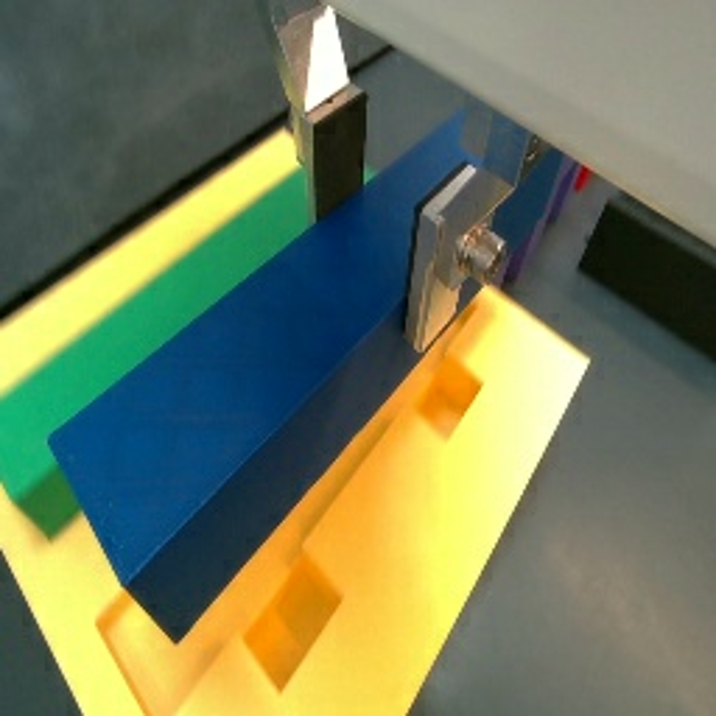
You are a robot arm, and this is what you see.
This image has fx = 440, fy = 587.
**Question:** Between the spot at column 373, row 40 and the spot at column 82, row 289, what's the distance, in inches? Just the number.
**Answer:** 14.8

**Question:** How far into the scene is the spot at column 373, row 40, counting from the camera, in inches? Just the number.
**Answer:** 18.7

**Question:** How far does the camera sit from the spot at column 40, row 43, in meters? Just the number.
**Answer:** 0.296

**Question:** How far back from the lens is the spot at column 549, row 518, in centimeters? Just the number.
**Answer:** 23.9

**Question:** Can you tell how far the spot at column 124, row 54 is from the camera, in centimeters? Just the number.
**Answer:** 32.7

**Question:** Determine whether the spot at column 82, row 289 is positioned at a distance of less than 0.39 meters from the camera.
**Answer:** Yes

